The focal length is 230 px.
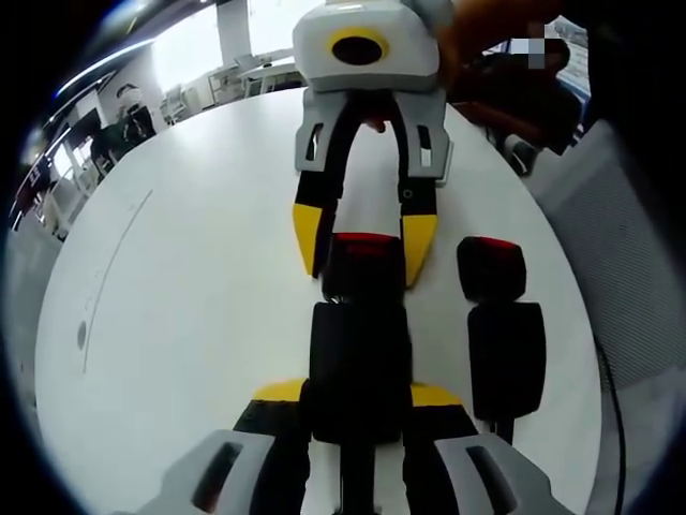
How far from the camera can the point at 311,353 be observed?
110 millimetres

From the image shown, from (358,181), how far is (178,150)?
0.403 metres

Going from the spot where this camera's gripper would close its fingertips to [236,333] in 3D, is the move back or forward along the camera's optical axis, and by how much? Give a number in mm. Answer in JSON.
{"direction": "forward", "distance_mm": 24}

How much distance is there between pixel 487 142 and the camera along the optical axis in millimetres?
292

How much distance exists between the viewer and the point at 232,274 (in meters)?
0.162

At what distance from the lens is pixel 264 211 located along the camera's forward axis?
0.196m

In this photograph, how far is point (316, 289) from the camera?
6.19 inches

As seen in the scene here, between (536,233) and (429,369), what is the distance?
0.646 feet

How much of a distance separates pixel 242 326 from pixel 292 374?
0.049 m

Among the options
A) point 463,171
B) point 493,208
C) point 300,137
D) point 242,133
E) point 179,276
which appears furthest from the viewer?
point 242,133

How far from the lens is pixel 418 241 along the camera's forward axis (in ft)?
0.436

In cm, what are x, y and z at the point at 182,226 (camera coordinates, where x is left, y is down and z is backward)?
(18.6, -5.0, -19.1)

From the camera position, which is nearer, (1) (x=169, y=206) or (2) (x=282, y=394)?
(2) (x=282, y=394)

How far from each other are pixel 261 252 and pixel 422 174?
0.439ft

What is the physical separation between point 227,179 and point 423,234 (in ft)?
0.775

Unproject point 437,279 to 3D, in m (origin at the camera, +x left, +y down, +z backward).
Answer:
(-0.062, 0.005, -0.161)

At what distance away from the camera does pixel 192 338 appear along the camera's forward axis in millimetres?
135

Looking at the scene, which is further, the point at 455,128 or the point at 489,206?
the point at 455,128

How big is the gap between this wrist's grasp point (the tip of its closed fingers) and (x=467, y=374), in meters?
0.073

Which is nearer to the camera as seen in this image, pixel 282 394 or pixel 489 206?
pixel 282 394

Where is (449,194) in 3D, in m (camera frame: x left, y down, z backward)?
(-0.098, -0.081, -0.210)

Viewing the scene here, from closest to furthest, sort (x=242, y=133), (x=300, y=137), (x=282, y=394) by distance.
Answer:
(x=282, y=394)
(x=300, y=137)
(x=242, y=133)

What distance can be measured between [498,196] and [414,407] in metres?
0.244

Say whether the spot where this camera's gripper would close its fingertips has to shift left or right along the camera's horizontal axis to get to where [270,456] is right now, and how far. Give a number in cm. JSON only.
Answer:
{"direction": "left", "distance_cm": 2.8}

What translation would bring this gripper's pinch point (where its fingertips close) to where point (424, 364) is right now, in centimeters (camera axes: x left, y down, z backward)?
(-4.1, -0.1, -1.6)

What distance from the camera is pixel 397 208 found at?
19.7 centimetres

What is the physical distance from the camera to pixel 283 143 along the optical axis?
0.871 ft
